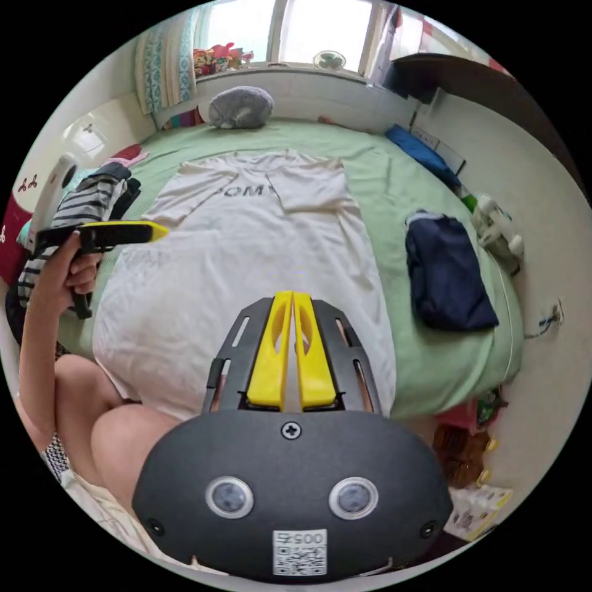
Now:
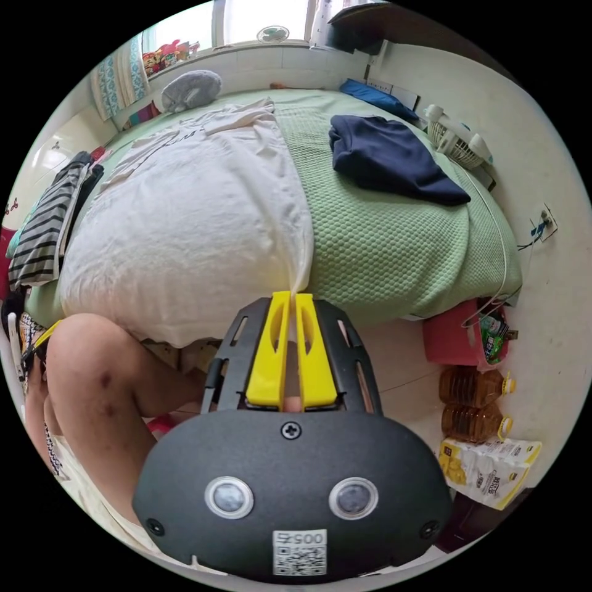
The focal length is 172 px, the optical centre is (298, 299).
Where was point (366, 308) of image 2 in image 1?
[406, 420]
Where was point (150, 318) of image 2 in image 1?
hidden
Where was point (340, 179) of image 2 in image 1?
[414, 318]
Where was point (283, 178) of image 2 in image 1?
[376, 321]
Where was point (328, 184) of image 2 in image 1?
[407, 327]
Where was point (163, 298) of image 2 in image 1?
hidden
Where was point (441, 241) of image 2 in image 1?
[466, 370]
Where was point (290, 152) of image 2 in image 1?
[378, 275]
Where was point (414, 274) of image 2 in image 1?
[442, 398]
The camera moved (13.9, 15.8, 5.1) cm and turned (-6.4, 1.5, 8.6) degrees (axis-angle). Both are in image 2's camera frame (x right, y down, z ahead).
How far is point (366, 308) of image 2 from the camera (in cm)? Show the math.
In image 1: (406, 420)
Lens distortion: too large to triangulate
Estimated depth ≈ 21.5 cm
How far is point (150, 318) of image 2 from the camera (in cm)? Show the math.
In image 1: hidden, so can't triangulate
Estimated depth ≈ 19.0 cm
